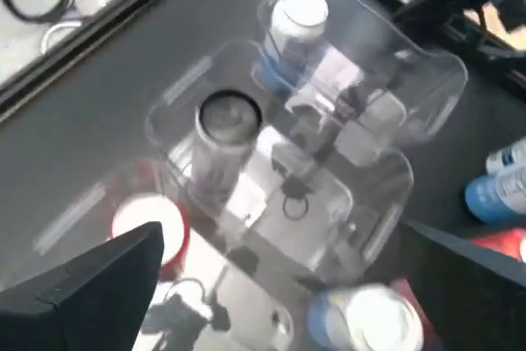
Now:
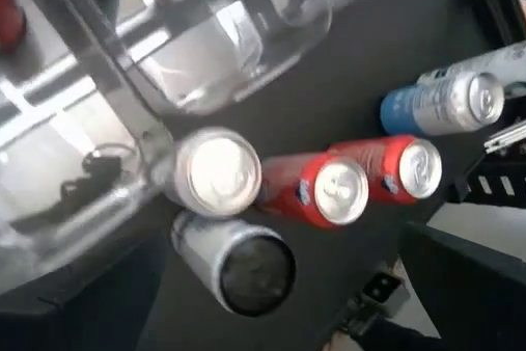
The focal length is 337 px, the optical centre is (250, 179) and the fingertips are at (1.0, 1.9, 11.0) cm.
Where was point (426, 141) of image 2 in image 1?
out of view
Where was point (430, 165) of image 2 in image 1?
out of view
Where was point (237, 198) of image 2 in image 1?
[407, 340]
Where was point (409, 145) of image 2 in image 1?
[523, 241]
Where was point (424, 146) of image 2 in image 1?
out of view
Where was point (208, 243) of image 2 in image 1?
out of view
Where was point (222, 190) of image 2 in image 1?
[394, 340]
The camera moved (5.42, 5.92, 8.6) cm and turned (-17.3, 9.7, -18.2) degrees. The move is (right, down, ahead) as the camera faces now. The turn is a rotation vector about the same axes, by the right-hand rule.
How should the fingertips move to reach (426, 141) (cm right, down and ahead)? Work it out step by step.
Match in image 1: out of view, so can't triangulate
Estimated depth: about 31.1 cm
Right of the camera: about 16.4 cm
Down from the camera: about -3.6 cm
Offset = (right, down, depth) - fingertips = (16.4, -3.6, 31.1) - (1.0, 1.9, 11.0) = (15.4, -5.5, 20.1) cm
Between the fingers? no
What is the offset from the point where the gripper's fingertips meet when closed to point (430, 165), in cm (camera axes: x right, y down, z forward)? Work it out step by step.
Match in image 1: out of view, so can't triangulate
Estimated depth: about 31.2 cm
Right of the camera = (x - centre x) * depth / focal length = (430 - 250) * 31.2 / 337 = 16.7 cm
Down from the camera = (y - centre y) * depth / focal length = (165 - 179) * 31.2 / 337 = -1.3 cm
Offset = (right, down, depth) - fingertips = (16.7, -1.3, 31.2) - (1.0, 1.9, 11.0) = (15.7, -3.2, 20.2) cm
Between the fingers? no
